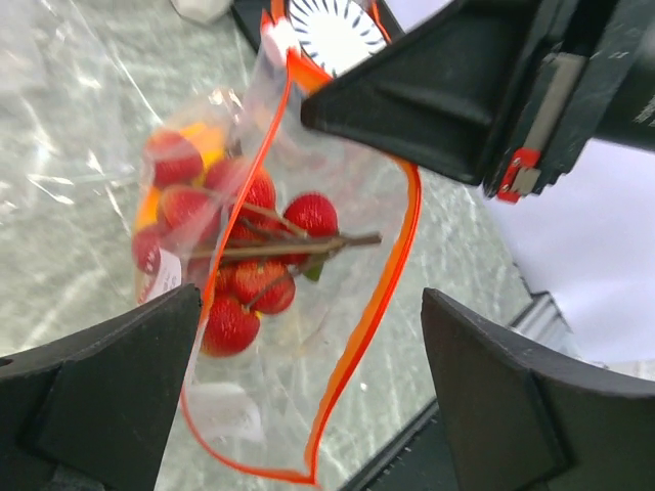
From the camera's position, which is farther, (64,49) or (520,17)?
(64,49)

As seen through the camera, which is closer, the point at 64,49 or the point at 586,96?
the point at 586,96

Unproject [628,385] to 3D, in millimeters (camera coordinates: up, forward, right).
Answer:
(-22, 63, 48)

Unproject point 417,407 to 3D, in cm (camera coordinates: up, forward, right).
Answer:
(-20.9, 52.2, 11.9)

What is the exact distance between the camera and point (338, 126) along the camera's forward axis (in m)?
0.168

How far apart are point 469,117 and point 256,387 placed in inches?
14.00

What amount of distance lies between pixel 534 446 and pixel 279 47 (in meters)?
0.154

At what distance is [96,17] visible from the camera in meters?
0.444

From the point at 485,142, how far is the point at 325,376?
1.229 feet

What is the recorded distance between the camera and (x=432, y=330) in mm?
134

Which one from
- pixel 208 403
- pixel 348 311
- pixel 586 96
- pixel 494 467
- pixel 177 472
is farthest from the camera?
pixel 348 311

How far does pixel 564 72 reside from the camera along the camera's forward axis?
0.390ft

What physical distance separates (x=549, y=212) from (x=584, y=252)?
9.3 centimetres

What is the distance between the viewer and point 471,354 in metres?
0.098

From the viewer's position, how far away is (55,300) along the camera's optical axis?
13.56 inches

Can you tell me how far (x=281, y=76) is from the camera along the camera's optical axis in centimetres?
16.4

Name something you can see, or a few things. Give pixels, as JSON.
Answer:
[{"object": "brown twig", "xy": [297, 246]}]

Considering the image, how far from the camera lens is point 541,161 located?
0.132 metres
